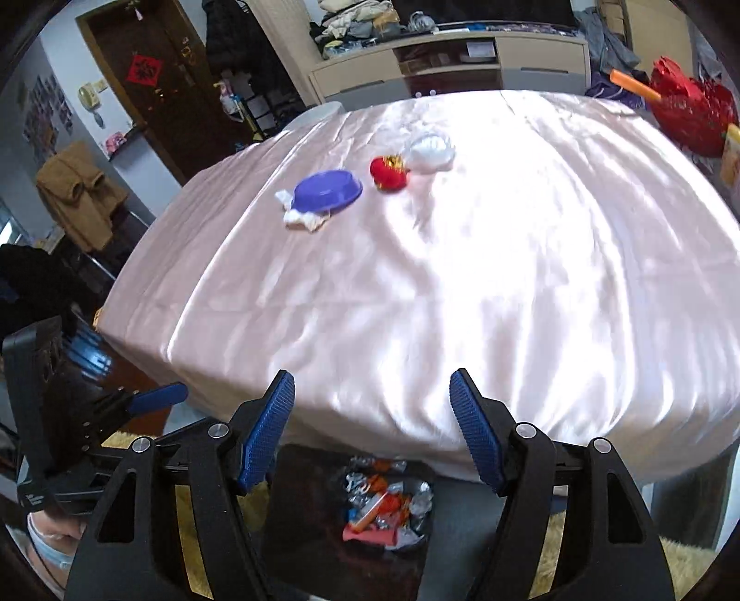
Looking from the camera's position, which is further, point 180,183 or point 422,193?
point 180,183

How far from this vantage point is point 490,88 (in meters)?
1.108

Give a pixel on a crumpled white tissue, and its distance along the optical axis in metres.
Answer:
[303,218], 0.260 metres

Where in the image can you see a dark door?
(153,93)

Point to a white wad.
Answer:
[430, 150]

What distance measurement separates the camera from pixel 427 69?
1.085 meters

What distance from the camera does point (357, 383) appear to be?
16.1 cm

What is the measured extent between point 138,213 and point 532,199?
6.327 feet

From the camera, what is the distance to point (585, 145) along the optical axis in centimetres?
21.5

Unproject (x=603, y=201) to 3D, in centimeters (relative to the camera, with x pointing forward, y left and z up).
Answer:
(16.8, -19.8, 8.7)

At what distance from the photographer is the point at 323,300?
207 millimetres

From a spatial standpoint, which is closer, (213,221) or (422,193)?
(422,193)

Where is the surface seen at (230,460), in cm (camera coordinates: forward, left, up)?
(6.5, 3.9, -4.4)

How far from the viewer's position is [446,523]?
1.191 feet

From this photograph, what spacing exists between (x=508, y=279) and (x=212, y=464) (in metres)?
0.178

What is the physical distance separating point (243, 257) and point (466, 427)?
26.8 cm

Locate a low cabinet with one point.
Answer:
[453,56]

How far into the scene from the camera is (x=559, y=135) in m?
0.239

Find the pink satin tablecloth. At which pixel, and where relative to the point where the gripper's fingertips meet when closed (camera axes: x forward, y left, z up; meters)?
(463, 287), offset (0.044, -0.058, 0.047)

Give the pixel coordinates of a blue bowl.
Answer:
[329,191]

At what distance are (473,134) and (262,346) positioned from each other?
0.327 meters

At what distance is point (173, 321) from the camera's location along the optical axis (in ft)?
0.863

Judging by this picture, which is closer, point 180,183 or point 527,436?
point 527,436
